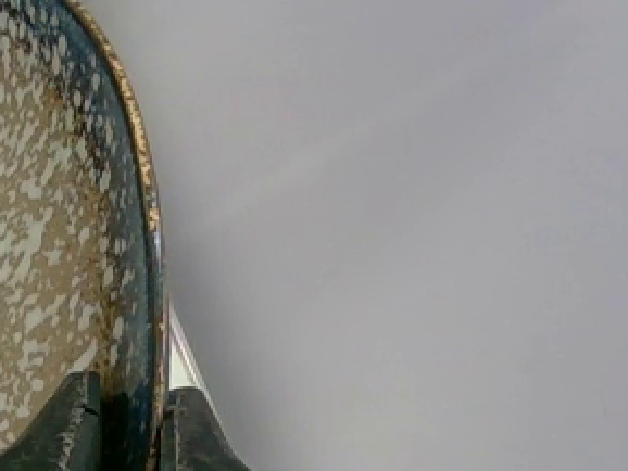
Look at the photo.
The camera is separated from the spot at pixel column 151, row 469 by 12.2 cm.
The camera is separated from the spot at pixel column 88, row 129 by 16.4 cm.
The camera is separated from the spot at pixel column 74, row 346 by 15.5 cm.
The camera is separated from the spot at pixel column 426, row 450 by 66.4 cm.
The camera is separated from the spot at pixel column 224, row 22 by 71.1 cm.
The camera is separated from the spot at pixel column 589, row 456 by 60.1 cm.
